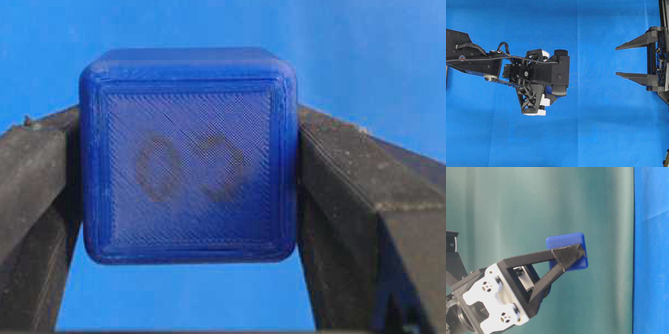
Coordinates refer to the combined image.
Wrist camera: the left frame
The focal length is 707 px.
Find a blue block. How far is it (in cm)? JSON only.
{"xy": [186, 155], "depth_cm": 12.8}
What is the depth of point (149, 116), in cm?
12.7
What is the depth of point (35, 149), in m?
0.122
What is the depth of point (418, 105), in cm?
36.7
